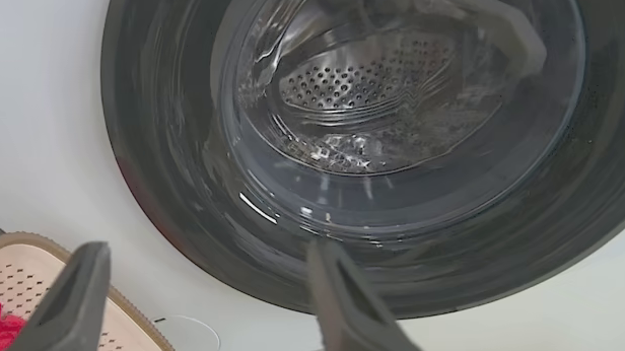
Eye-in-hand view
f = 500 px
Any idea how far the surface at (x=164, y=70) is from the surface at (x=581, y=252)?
roughly 0.418 m
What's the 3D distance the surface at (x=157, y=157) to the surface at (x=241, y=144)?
roughly 0.081 m
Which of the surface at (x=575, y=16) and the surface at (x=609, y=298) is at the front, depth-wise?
the surface at (x=575, y=16)
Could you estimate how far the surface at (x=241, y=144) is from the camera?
roughly 0.468 m
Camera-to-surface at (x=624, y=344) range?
roughly 1.433 m
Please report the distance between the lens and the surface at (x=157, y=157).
roughly 0.439 m
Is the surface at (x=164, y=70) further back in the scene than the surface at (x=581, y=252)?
no
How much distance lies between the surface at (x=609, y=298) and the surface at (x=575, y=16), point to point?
roughly 1.129 m
